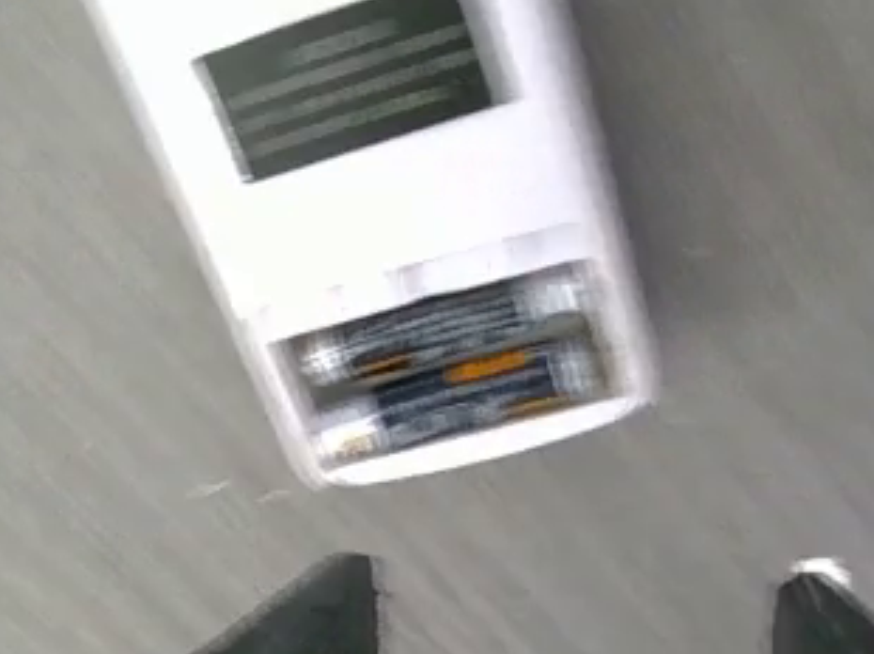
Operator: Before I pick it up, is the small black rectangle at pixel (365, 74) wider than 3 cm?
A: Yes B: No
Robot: B
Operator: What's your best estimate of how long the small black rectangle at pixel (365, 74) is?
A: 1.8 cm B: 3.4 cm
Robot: B
